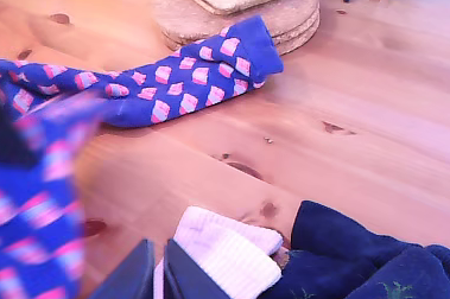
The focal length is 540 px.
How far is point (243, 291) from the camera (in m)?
0.306
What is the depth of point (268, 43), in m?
0.498
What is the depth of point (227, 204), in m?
0.402
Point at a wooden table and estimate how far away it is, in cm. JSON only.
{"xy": [380, 94], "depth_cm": 48.7}
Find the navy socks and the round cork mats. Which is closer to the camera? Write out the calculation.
Navy socks: pixel (390, 297), depth ≈ 27.7 cm
Round cork mats: pixel (190, 18), depth ≈ 57.9 cm
Depths: 27.7 < 57.9
Answer: navy socks
